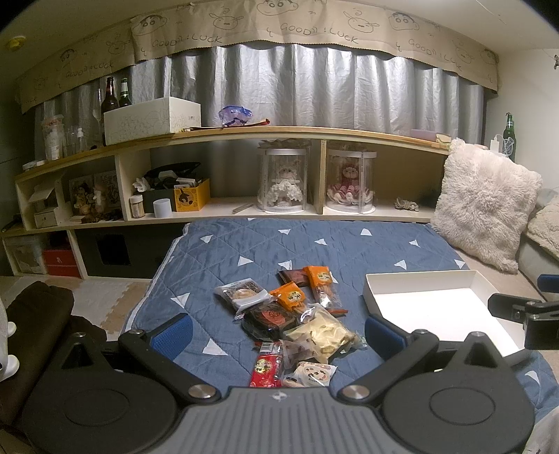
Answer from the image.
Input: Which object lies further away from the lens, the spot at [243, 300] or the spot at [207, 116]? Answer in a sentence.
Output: Measured from the camera, the farther of the spot at [243, 300] and the spot at [207, 116] is the spot at [207, 116].
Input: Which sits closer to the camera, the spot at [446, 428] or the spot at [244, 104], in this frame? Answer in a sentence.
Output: Comparing the spot at [446, 428] and the spot at [244, 104], the smaller distance from the camera belongs to the spot at [446, 428].
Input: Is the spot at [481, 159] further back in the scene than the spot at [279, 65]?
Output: Nope.
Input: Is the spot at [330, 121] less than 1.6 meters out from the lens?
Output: Yep.
